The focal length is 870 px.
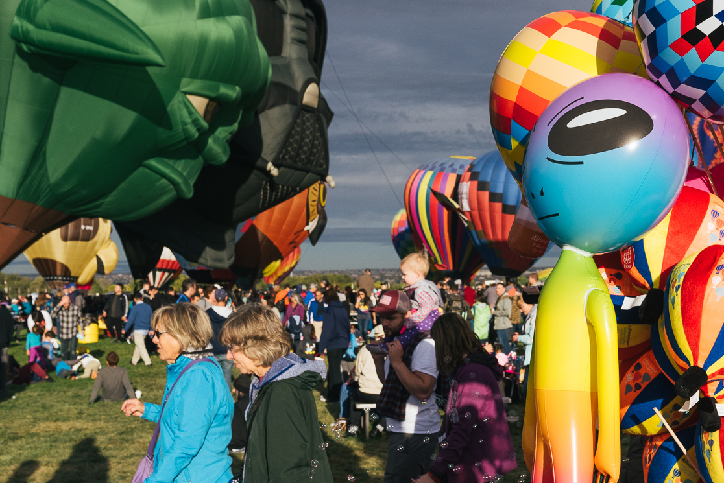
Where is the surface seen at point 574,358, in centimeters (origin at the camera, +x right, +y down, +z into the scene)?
(56, 31, 224)

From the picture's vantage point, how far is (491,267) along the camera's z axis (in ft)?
72.9

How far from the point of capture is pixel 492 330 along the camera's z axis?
13750 mm

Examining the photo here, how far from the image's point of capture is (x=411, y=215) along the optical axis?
26.1m

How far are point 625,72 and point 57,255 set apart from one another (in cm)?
3062

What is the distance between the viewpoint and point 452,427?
4.42 meters

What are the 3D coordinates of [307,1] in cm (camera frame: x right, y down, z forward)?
(-117, -528, 1944)

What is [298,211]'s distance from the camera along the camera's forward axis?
20632mm

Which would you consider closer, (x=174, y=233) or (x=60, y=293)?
(x=174, y=233)

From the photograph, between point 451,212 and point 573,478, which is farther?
point 451,212

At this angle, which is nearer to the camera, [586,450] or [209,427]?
[586,450]

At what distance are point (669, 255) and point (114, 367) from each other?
10623mm

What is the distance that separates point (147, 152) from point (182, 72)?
1338mm

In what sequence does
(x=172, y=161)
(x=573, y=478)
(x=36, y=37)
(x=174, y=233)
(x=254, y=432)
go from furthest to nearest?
1. (x=174, y=233)
2. (x=172, y=161)
3. (x=36, y=37)
4. (x=254, y=432)
5. (x=573, y=478)

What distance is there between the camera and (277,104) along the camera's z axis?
1851 centimetres

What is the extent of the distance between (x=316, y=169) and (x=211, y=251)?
3.02 meters

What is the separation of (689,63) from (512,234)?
1.23 metres

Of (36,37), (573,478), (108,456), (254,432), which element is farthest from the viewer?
(36,37)

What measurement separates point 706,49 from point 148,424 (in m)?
9.60

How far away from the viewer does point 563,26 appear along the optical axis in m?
2.78

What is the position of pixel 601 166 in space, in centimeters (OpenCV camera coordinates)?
(63, -20, 222)

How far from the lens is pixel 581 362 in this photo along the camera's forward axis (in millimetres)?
2236

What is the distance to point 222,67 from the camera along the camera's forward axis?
13.6m
